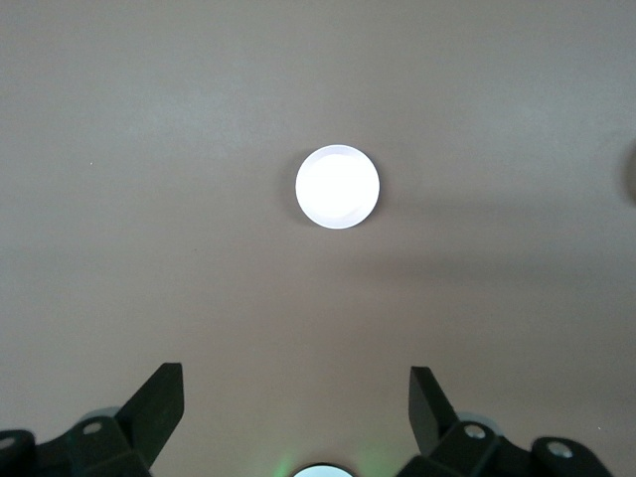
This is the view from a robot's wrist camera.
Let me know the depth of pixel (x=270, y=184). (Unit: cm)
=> 59.2 cm
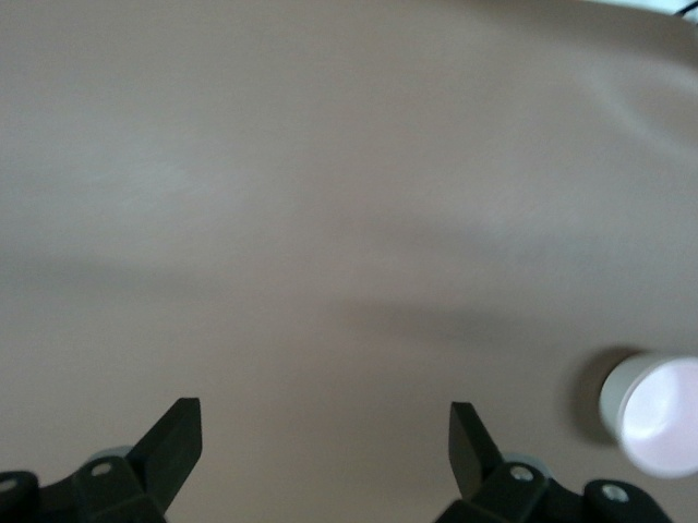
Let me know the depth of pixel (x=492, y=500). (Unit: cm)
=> 9.3 cm
